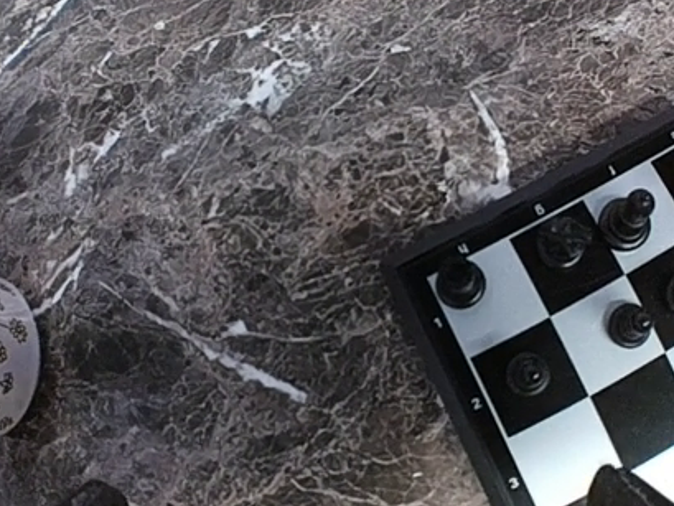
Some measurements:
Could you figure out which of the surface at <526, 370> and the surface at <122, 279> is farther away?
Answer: The farther one is the surface at <122, 279>.
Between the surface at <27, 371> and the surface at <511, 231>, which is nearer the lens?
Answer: I'd say the surface at <511, 231>.
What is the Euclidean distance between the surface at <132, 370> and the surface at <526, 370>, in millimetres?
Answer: That's roughly 169 millimetres.
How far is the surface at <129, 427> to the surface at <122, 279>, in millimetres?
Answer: Best guess: 69 millimetres.
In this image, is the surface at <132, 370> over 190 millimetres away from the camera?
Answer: yes
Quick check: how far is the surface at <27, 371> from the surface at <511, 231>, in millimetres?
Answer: 226 millimetres or so.
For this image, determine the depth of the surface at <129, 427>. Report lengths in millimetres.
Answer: It's roughly 239 millimetres from the lens.
